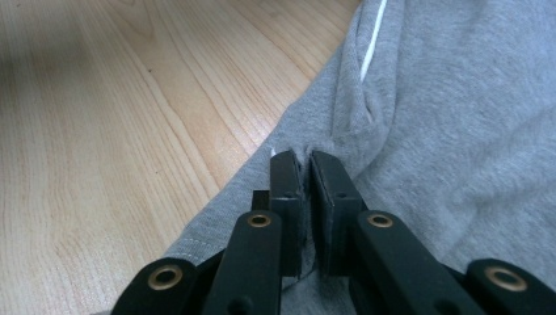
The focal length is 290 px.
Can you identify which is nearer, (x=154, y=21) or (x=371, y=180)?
(x=371, y=180)

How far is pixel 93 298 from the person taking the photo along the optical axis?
0.104m

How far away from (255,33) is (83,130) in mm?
106

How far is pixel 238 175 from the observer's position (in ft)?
0.357

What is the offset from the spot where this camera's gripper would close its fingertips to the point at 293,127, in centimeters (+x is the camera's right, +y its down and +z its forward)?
(-0.2, -1.9, 0.5)

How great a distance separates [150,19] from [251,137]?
11.5cm

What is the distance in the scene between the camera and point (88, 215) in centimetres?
12.0

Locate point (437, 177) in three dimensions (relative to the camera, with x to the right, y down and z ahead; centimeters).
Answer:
(5.2, 0.7, 9.2)

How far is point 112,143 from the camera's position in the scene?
5.38 inches

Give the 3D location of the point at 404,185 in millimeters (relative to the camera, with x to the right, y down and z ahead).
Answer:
(41, 9, 93)

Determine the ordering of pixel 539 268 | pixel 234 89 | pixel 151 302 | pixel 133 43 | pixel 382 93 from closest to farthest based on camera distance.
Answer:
pixel 151 302, pixel 539 268, pixel 382 93, pixel 234 89, pixel 133 43

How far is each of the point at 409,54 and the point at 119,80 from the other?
6.02 inches

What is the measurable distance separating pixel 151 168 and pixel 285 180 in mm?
73

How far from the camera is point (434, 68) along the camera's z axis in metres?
0.124

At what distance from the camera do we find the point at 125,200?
122mm

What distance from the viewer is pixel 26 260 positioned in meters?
0.112

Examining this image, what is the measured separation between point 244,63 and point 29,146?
0.377 feet

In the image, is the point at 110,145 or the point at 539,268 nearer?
the point at 539,268

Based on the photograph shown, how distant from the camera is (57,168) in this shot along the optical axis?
0.132 m

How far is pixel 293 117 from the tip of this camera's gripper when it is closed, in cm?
2.5

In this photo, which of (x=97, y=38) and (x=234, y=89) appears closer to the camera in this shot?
(x=234, y=89)

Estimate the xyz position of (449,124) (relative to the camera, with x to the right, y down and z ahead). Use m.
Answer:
(0.061, -0.012, 0.101)

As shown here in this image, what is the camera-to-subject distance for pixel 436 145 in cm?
9.7

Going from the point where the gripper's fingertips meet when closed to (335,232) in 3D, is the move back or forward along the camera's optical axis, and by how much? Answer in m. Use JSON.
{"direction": "back", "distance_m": 0.036}

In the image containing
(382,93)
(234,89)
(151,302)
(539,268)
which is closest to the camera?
(151,302)

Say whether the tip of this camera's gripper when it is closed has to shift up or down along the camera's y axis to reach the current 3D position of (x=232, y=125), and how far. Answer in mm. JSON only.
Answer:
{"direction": "up", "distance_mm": 22}

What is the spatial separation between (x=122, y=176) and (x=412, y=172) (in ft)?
0.391
